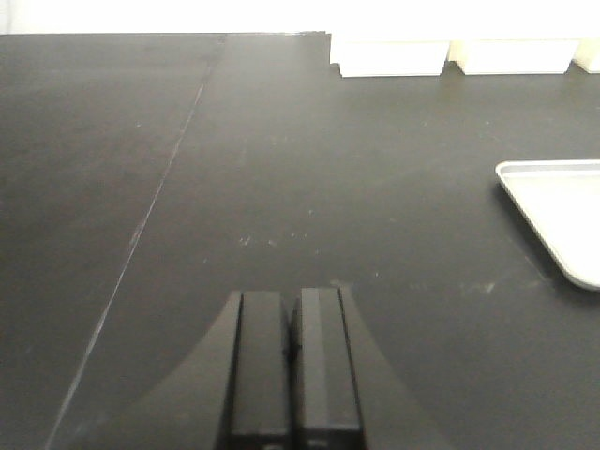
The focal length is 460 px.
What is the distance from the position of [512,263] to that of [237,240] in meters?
0.195

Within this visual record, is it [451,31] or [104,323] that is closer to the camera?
[104,323]

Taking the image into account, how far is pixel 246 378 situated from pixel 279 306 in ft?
0.081

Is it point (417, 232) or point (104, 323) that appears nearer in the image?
point (104, 323)

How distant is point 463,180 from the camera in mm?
408

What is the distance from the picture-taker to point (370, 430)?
6.8 cm

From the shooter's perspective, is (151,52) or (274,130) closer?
(274,130)

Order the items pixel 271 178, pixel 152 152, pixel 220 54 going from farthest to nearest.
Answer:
pixel 220 54, pixel 152 152, pixel 271 178

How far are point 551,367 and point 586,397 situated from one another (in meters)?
0.021

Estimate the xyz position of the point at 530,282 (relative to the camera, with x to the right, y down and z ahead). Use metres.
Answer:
(0.157, 0.051, 0.308)

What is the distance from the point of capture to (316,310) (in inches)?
4.02

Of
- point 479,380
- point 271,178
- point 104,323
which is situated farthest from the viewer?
point 271,178

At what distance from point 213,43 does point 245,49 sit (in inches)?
2.34

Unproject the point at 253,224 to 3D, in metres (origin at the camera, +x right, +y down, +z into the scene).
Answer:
(-0.030, 0.015, 0.364)

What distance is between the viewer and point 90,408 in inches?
9.58

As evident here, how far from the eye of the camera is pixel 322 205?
382 millimetres

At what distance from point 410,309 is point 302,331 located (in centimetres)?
21.3

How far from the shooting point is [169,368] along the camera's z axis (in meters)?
0.261

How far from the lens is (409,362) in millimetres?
262

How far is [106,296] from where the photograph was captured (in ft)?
1.002

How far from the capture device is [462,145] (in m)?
0.458

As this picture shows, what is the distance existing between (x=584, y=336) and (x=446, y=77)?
40.8cm

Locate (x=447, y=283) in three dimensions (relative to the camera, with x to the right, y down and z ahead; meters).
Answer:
(0.104, 0.052, 0.309)
